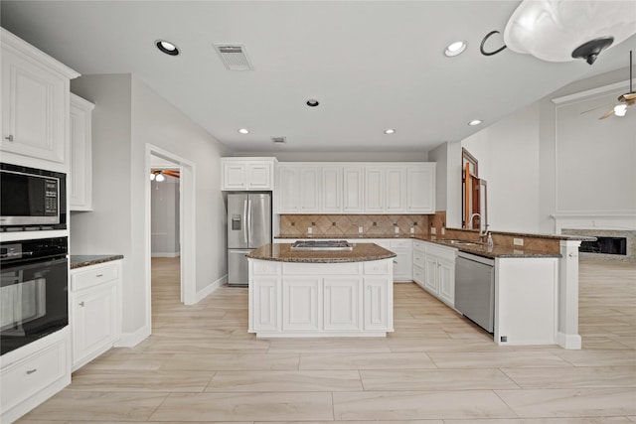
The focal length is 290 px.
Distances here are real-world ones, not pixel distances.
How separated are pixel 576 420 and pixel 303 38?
3146 millimetres

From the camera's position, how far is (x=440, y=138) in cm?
505

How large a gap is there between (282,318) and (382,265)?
1.16 m

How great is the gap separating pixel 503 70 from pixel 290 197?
157 inches

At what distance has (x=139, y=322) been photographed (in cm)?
289

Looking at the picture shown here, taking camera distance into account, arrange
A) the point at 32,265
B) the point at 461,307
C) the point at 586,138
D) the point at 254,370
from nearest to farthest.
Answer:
the point at 32,265, the point at 254,370, the point at 461,307, the point at 586,138

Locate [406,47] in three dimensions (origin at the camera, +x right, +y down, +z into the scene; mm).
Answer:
(708, -1313, 2271)

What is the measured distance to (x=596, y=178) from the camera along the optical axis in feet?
22.2

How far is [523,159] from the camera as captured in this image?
24.7 ft

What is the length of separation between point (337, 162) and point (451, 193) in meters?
2.26

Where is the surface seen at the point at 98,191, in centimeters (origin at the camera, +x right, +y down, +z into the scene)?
(-212, -20, 276)

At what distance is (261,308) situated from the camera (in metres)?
2.95

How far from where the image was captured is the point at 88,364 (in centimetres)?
243

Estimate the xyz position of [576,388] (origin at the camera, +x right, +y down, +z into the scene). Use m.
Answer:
(1.90, 1.30, 2.10)

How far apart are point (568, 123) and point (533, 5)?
8.15 metres

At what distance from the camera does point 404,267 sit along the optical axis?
214 inches

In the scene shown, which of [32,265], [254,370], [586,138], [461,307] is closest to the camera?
[32,265]

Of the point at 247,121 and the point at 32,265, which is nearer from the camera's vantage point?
the point at 32,265

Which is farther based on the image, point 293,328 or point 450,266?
point 450,266

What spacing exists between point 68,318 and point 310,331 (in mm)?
2001

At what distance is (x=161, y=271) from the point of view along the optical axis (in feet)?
21.7

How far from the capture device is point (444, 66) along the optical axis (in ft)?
8.41

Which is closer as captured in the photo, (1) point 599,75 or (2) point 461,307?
(2) point 461,307
